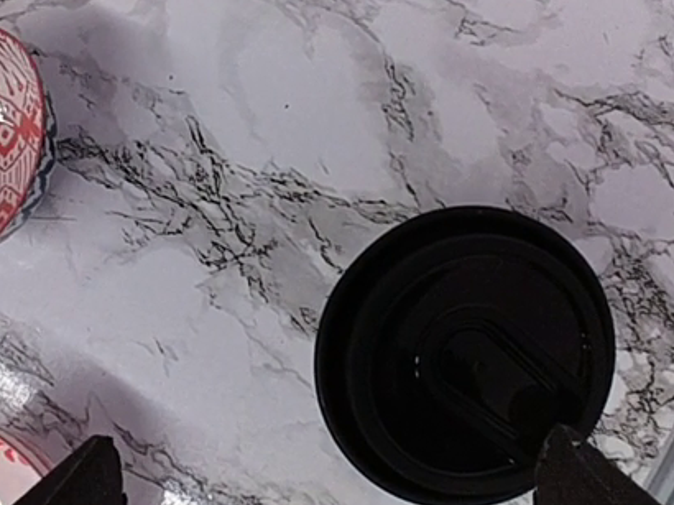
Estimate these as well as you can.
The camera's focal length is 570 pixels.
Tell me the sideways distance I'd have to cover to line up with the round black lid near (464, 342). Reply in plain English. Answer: It comes to 36mm right.
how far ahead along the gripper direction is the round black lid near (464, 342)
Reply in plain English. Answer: It's 48mm.
